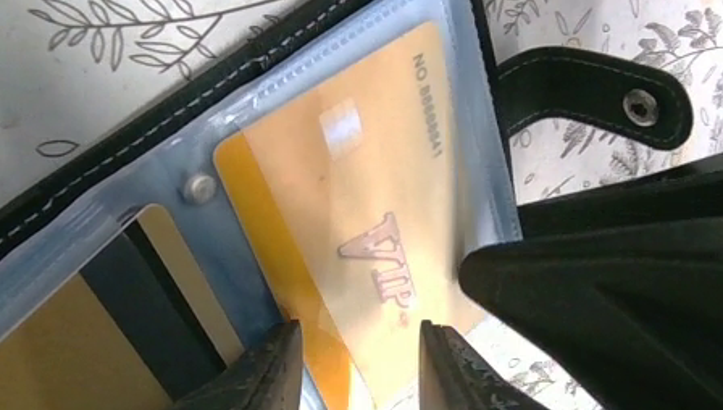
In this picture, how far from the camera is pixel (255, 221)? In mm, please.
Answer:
134 mm
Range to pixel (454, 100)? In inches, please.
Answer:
6.2 in
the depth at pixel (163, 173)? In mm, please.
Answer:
120 mm
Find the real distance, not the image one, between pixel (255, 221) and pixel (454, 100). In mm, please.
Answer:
54 mm
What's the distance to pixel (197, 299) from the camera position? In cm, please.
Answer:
13.1 cm
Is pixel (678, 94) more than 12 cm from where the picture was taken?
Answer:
Yes
